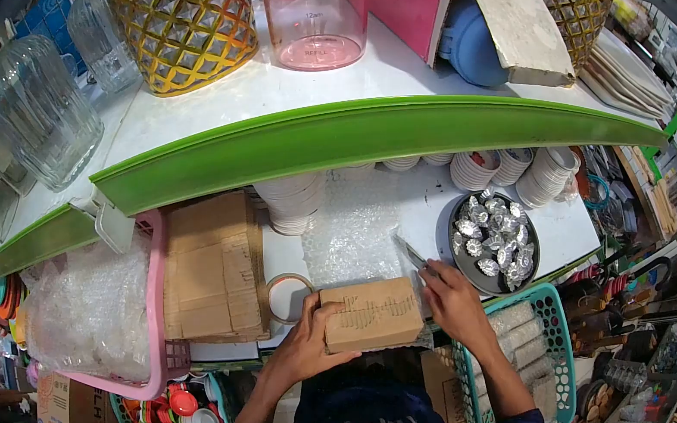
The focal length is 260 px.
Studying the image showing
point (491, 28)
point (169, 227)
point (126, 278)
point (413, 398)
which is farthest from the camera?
point (413, 398)

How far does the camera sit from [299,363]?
31.1 cm

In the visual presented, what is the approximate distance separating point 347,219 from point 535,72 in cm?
36.6

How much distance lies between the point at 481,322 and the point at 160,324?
0.465m

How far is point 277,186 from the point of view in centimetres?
38.4

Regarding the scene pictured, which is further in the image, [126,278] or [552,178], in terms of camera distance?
[552,178]

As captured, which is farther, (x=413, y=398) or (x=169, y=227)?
(x=413, y=398)

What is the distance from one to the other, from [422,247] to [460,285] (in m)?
0.116

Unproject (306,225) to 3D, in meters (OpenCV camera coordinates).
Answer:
(-0.055, 0.024, 0.450)

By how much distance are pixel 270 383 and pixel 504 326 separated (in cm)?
56.1

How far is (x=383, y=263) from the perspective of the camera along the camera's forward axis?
0.447 metres

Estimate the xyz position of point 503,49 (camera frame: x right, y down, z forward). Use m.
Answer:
(0.080, -0.080, 0.091)

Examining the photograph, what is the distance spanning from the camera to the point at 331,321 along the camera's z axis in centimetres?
32.7

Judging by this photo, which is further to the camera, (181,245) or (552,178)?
(552,178)

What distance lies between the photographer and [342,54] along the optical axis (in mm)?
160

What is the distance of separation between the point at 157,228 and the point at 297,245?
0.823 feet

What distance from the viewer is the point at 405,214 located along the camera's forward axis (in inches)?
19.58

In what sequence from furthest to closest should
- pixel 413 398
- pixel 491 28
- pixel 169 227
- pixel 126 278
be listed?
pixel 413 398
pixel 169 227
pixel 126 278
pixel 491 28

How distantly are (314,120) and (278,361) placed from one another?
0.327 meters

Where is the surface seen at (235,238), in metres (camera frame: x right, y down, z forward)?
(-0.140, 0.037, 0.340)

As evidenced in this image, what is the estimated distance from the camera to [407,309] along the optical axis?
329mm

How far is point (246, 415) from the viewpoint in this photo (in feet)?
0.982

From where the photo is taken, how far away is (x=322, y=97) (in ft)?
0.441
